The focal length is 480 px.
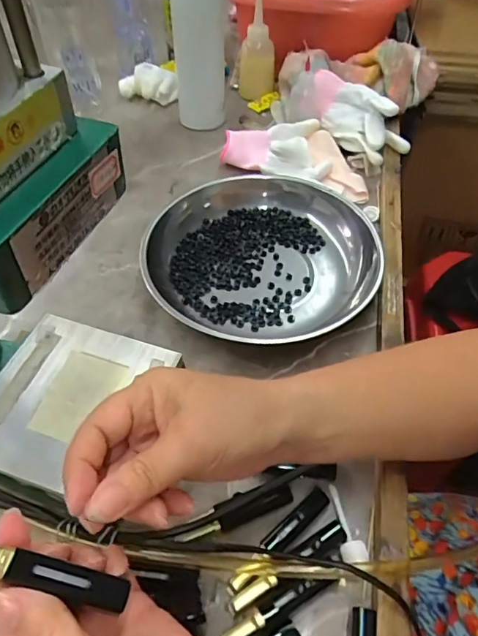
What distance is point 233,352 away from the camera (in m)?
0.42

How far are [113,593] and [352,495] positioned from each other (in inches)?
7.37

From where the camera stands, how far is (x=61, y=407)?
344 millimetres

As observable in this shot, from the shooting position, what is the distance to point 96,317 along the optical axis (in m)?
0.46

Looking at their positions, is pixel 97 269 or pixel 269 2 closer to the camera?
pixel 97 269

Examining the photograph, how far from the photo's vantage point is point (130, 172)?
0.59 meters

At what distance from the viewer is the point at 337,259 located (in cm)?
49.5

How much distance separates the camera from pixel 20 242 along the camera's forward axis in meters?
0.18

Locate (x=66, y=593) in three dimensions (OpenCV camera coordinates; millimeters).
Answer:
(-73, 117, 214)

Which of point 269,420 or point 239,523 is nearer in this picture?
point 269,420

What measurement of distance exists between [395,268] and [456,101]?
1.104 feet

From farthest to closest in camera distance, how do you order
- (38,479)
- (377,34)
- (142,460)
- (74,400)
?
(377,34) > (74,400) > (38,479) > (142,460)

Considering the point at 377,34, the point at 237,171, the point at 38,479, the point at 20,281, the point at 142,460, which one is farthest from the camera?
the point at 377,34

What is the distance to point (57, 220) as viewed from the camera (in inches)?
7.72

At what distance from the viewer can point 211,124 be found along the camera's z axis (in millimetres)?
664

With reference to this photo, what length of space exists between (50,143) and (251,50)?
560 millimetres

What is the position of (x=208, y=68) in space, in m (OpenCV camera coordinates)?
(-0.039, -0.326, 0.612)

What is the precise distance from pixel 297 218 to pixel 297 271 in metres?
0.08

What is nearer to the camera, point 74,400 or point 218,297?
point 74,400

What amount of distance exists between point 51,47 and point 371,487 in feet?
2.07

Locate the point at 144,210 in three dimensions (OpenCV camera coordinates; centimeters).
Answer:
(-10.9, -12.5, 55.0)

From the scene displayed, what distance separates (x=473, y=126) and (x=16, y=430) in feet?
2.16

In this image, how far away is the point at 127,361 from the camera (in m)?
0.37
